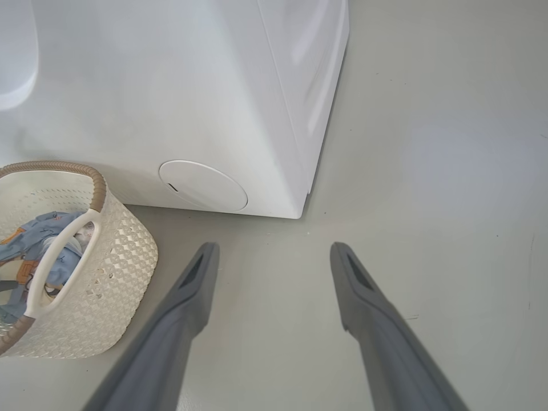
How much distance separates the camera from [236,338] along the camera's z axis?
0.915ft

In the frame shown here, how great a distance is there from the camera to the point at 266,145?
0.221 metres

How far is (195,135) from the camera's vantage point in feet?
0.761

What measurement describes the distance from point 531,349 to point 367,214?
0.565ft

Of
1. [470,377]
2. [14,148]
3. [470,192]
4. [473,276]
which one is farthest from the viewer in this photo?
[14,148]

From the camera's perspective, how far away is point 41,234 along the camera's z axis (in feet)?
1.231

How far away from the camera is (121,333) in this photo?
323 millimetres

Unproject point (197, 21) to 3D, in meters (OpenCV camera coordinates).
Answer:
(-0.041, -0.100, 0.147)

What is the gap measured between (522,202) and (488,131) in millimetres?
101

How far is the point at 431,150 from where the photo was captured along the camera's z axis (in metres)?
0.334

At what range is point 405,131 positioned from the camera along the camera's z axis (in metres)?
0.364

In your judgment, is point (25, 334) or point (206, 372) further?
point (206, 372)

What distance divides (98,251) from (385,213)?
302 mm

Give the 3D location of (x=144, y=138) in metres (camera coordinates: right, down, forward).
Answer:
(-0.122, -0.063, 0.257)

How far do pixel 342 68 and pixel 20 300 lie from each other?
0.591 meters

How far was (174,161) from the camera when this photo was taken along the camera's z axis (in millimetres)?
276

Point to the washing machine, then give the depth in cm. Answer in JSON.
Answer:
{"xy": [157, 103], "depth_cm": 21.0}

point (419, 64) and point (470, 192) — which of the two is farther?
point (419, 64)
